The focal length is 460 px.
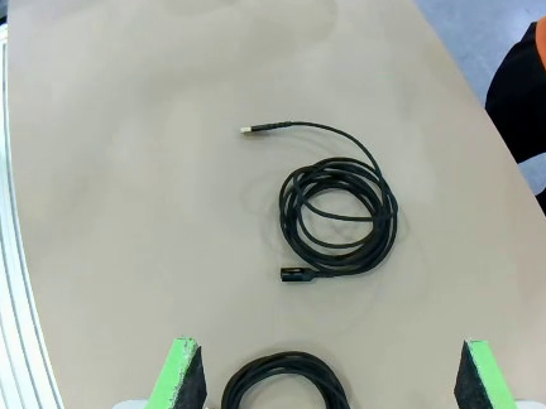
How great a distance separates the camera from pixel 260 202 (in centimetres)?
50.3

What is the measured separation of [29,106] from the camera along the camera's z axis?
1.817 feet

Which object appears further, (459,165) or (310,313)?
(459,165)

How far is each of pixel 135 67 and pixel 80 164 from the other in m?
0.149

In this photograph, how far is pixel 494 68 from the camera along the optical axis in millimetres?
1700

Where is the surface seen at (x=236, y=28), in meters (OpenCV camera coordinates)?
(-0.052, -0.240, 0.595)

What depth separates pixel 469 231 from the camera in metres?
0.491

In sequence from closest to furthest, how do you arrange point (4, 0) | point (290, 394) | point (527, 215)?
1. point (290, 394)
2. point (527, 215)
3. point (4, 0)

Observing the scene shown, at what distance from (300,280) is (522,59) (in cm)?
55.9

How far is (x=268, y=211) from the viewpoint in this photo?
1.636 feet

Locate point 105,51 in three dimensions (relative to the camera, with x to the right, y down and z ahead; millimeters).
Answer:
(-233, -212, 584)

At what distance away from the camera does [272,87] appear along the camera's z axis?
1.833 ft

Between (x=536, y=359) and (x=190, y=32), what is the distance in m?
0.600

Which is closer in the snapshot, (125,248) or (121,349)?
(121,349)

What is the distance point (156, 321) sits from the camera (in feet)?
1.495

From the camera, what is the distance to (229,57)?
1.889ft

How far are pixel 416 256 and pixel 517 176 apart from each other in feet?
0.594

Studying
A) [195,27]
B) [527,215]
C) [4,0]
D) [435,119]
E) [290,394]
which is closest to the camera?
[290,394]

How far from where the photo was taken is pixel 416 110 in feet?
1.803

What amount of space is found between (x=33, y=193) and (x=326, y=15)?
0.451 meters

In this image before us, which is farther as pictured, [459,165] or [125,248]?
[459,165]

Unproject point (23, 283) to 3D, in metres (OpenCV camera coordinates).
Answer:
(-0.378, 0.111, 0.615)

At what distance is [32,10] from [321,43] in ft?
1.522
